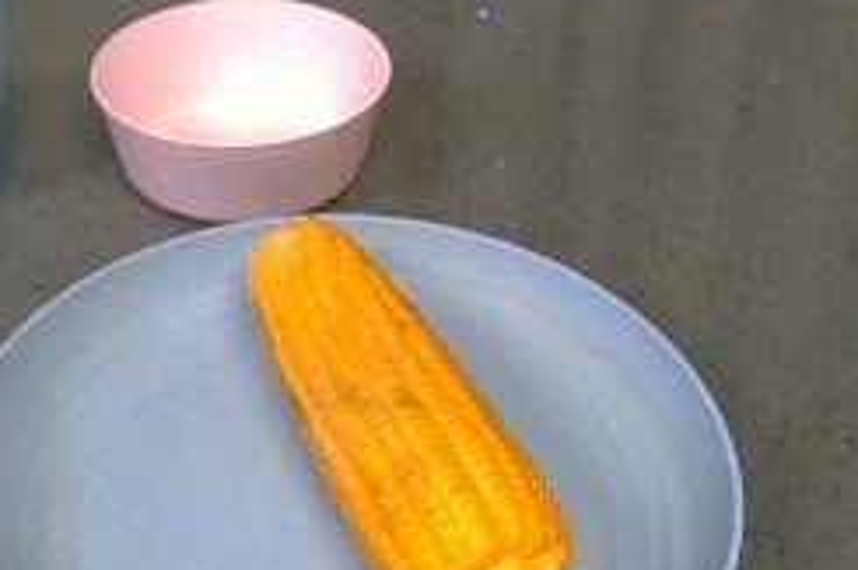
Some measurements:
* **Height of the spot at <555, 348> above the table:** 18 mm
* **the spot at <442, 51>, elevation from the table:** 0 mm
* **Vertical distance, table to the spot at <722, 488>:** 28 mm
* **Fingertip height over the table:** 235 mm
